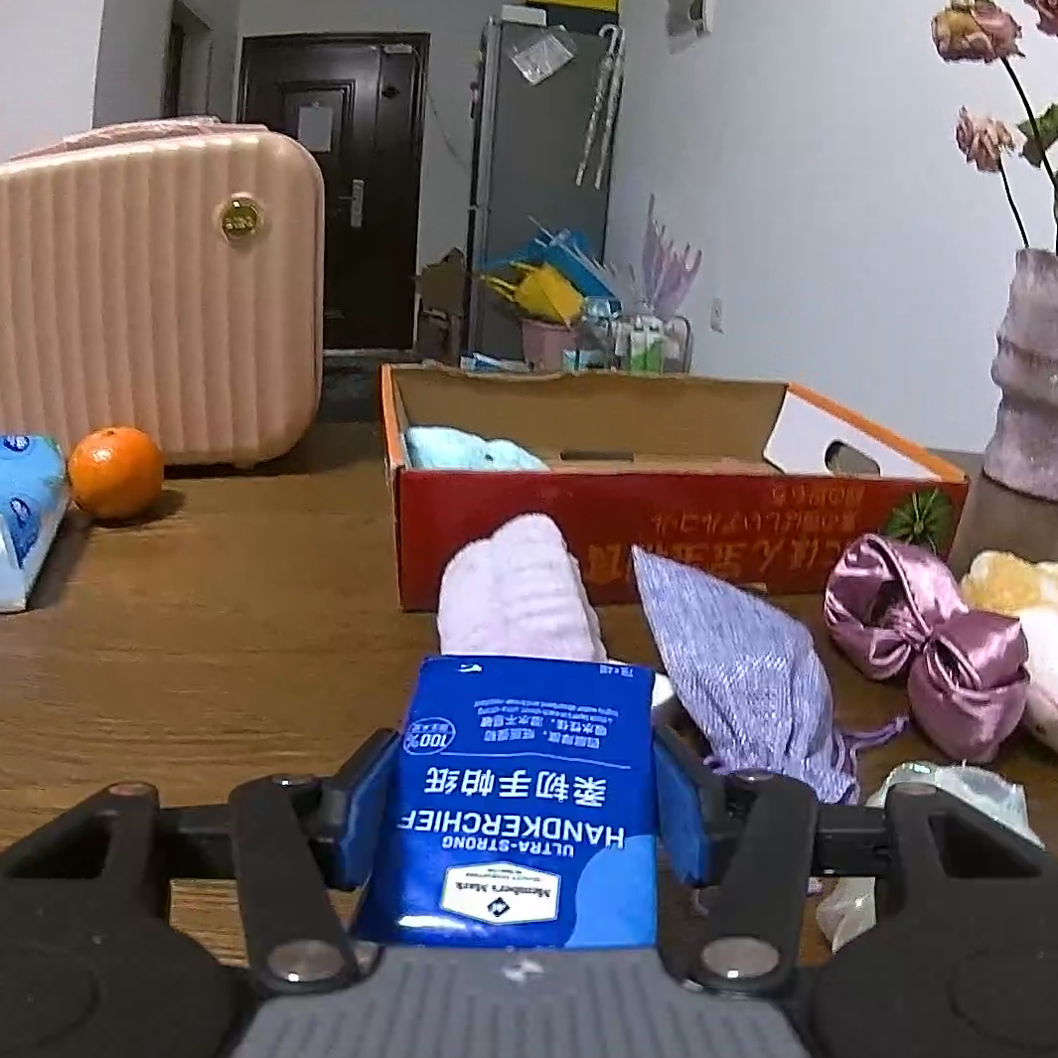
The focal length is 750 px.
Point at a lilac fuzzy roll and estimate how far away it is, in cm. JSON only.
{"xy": [520, 584], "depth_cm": 26.0}
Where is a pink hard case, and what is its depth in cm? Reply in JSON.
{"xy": [122, 296], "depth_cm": 41.6}
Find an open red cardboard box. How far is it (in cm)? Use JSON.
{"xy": [679, 515], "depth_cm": 34.8}
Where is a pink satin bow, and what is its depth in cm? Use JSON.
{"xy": [927, 644], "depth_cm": 29.1}
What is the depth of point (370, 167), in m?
4.15
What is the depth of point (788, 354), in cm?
155.0
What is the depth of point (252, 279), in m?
0.43
